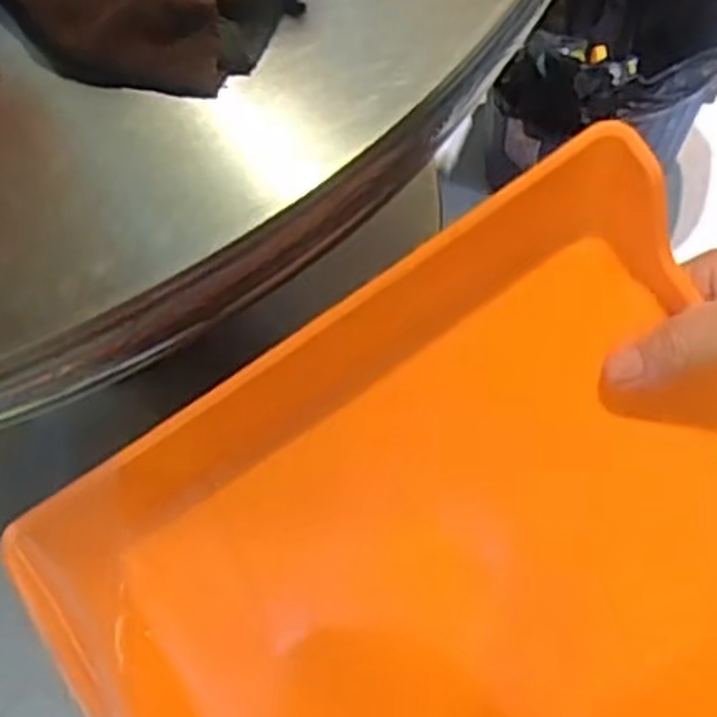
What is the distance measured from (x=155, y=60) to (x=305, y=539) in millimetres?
203

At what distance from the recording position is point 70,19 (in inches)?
14.97

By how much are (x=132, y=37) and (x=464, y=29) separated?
0.138m

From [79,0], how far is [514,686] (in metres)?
0.320

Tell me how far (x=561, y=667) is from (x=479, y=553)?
0.171 feet

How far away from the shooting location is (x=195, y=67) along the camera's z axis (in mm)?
379

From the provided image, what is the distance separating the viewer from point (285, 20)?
1.317 ft

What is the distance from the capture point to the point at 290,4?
0.401m

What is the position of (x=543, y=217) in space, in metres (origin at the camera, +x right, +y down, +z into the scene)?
(0.072, -0.055, 0.361)

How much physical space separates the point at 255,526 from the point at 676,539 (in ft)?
0.548

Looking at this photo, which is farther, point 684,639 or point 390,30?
point 390,30

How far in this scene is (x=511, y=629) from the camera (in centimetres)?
37.0

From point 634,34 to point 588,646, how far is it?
97.0 cm

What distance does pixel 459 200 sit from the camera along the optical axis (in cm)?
121.7

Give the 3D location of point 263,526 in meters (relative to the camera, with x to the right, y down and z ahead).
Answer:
(-0.039, 0.069, 0.391)

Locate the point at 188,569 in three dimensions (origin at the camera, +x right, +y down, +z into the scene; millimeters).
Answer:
(-69, 86, 392)

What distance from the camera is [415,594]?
380mm

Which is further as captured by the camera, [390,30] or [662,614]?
[390,30]

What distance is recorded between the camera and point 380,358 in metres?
0.391

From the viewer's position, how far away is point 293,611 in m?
0.385
